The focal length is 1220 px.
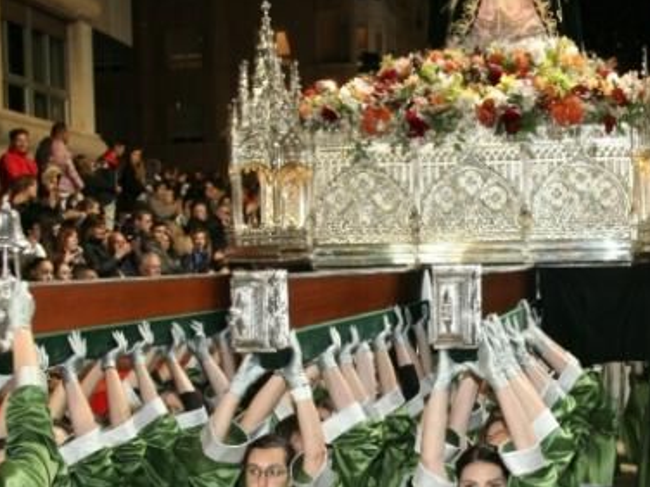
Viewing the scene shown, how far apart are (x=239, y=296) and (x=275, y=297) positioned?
0.39 feet

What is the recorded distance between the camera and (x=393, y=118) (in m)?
9.24

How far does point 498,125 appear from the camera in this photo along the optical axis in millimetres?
9039

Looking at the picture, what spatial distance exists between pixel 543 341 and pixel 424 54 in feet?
16.3

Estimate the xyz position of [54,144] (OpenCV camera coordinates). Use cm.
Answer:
(-302, -109, 1462)

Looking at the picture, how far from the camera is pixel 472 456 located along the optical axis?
3797 mm

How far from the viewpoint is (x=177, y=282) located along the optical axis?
16.7 feet

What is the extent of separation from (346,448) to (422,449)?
0.39 meters

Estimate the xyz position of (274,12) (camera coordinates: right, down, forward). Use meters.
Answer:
(-1.61, -7.73, 43.06)

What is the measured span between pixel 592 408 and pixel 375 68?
5531 millimetres

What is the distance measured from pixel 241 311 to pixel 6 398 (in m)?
0.87

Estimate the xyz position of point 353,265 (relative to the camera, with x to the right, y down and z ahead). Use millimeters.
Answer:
(217, 162, 9069)

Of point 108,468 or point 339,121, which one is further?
point 339,121

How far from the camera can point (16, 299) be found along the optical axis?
3927mm

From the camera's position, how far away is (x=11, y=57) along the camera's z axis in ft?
63.6

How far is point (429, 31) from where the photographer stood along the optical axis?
11533 millimetres

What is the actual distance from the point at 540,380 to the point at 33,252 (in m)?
1.90

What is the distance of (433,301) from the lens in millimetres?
4166

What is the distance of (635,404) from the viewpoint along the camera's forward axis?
9701 millimetres
